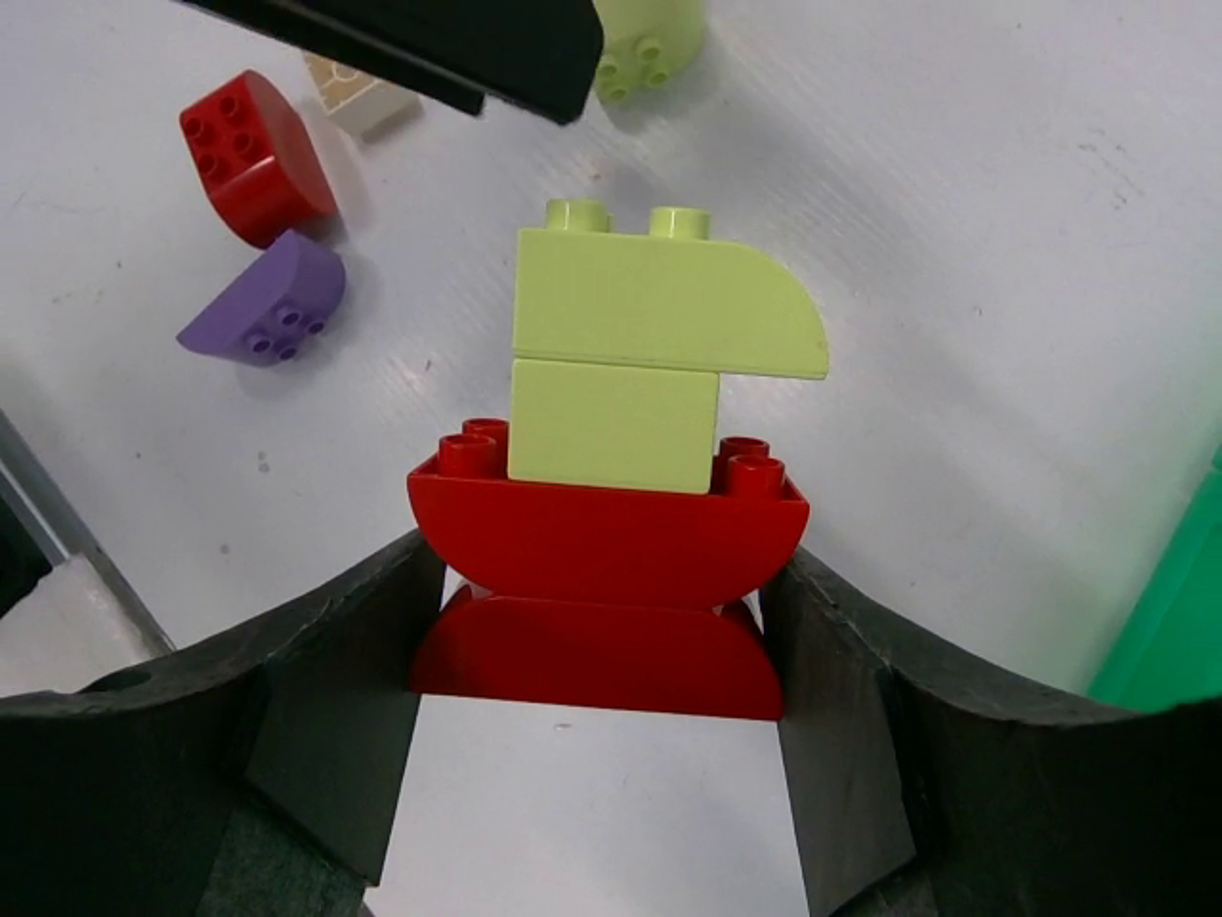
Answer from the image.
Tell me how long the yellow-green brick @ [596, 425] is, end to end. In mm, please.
That's around 30 millimetres.
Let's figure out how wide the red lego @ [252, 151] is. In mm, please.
46 millimetres
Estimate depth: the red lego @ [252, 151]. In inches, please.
The camera is 10.8 inches from the red lego @ [252, 151].
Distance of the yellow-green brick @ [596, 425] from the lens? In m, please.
Approximately 0.110 metres.
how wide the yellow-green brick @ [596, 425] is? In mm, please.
Close to 18 millimetres.
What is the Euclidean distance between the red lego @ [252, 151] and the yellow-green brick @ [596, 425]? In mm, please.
They're about 237 millimetres apart.
